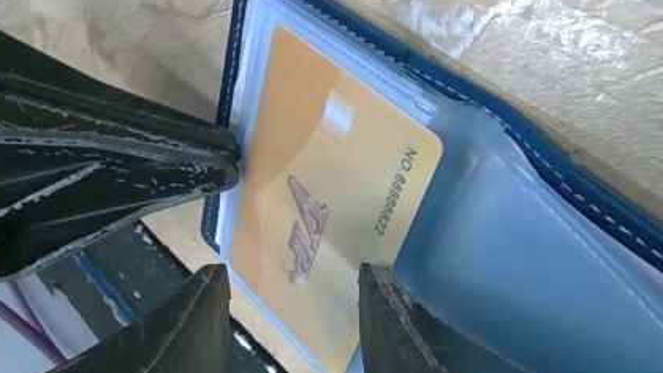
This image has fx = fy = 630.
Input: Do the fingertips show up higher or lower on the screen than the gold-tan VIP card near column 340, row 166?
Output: Lower.
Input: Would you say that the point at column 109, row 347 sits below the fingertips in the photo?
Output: Yes.
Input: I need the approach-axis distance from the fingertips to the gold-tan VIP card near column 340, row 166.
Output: 1.9 cm.
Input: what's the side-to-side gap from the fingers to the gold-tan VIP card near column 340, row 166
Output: 1.2 cm right.
